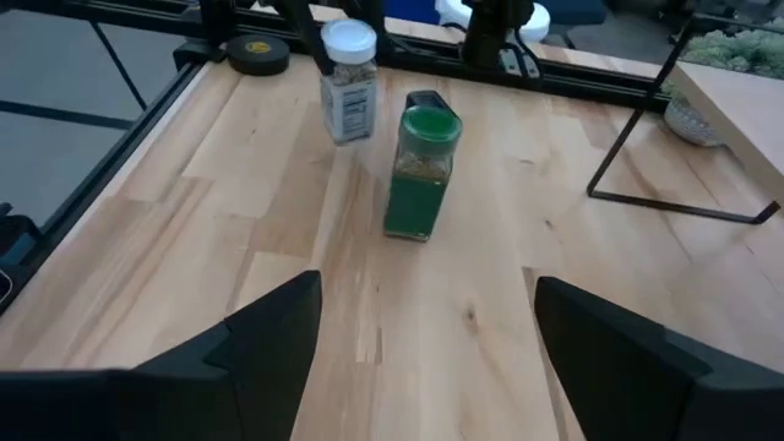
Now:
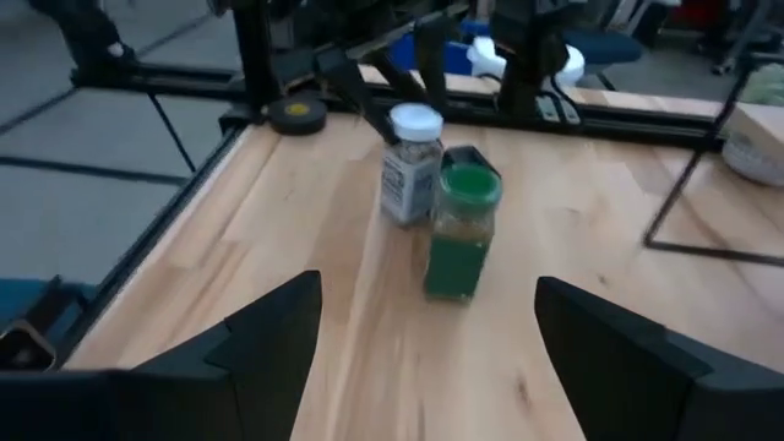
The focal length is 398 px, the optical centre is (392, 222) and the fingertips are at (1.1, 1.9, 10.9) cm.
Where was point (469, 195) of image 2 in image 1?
[429, 134]
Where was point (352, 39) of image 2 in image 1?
out of view
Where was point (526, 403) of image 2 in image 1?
[473, 327]
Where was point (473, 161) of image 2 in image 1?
[435, 104]
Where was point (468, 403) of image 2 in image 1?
[422, 328]
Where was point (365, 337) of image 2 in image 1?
[328, 270]
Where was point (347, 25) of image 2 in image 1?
out of view
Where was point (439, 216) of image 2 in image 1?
[400, 154]
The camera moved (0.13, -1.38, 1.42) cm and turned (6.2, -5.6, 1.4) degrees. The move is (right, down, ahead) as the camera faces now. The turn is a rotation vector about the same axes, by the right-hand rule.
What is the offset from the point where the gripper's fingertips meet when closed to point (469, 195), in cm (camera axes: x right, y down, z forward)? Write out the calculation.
Match in image 1: (429, 134)
Lens distortion: small
With the camera's turn undone = (429, 134) rotated by (-6.2, 5.6, -1.4) degrees = (466, 176)
Shift in y = 176 - 195 = -19 px
Pixels from centre = 176 - 222 = -46 px
Depth = (focal length × move down - pixels from centre × move ahead) / shift = (398 × (-1.38) - (-46) × 1.42) / (-19) = (-549.24 - (-65.32)) / (-19) = -483.92 / (-19) = 25.5 cm
Right of the camera = (x - centre x) × depth / focal length = (469 - 392) × 25.5 / 398 = 4.9 cm
Down from the camera = (y - centre y) × depth / focal length = (195 - 222) × 25.5 / 398 = -1.7 cm
From the fingertips = (right, down, depth) - fingertips = (4.9, -1.7, 25.5) - (1.1, 1.9, 10.9) = (3.8, -3.6, 14.6) cm
Is that point where the fingertips would close? no
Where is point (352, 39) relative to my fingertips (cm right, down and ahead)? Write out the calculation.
Match in image 1: out of view, so can't triangulate
Depth by eye ≈ 31.3 cm
Right of the camera = (x - centre x) × depth / focal length = (352 - 392) × 31.3 / 398 = -3.1 cm
Down from the camera = (y - centre y) × depth / focal length = (39 - 222) × 31.3 / 398 = -14.4 cm
From the fingertips = (right, down, depth) - fingertips = (-3.1, -14.4, 31.3) - (1.1, 1.9, 10.9) = (-4.2, -16.3, 20.4) cm
Is that point where the fingertips would close? no
